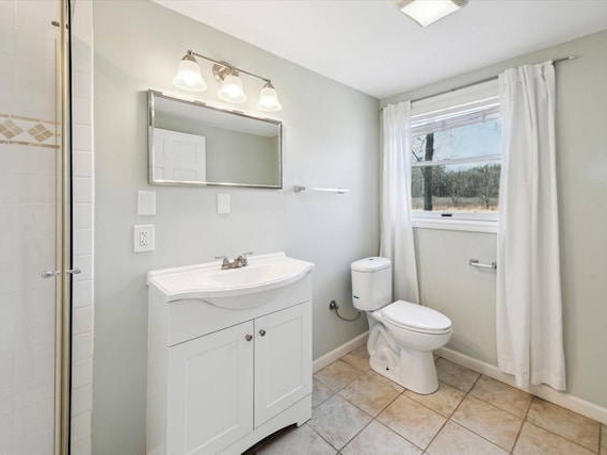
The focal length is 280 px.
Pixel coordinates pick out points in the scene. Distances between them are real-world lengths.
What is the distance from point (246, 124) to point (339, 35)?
749 millimetres

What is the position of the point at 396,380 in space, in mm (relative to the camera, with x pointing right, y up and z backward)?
(676, -1107, -1971)

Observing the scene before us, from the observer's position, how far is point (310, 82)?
204 cm

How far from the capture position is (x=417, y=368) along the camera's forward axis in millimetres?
1865

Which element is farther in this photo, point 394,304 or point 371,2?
point 394,304

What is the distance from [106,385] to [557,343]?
246cm

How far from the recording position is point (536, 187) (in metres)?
1.64

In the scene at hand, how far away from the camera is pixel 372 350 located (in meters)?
2.23

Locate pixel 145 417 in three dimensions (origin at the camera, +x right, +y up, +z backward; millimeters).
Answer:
(-765, -927, -1403)

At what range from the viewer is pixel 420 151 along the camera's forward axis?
7.86 feet

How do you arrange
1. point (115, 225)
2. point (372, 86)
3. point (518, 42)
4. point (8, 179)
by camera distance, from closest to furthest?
point (8, 179) → point (115, 225) → point (518, 42) → point (372, 86)

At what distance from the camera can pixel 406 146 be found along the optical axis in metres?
2.33

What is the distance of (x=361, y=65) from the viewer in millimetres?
1968

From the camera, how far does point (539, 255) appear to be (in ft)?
5.53

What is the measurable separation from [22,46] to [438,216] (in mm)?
2562

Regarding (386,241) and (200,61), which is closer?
(200,61)

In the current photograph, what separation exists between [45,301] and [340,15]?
1.89 metres

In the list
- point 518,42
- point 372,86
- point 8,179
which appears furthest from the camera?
point 372,86

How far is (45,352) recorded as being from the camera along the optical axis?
1186 millimetres

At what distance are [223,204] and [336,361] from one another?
1.57 m

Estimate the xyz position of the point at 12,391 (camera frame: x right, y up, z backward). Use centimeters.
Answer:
(-111, -63, -113)

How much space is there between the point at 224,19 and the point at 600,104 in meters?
2.15
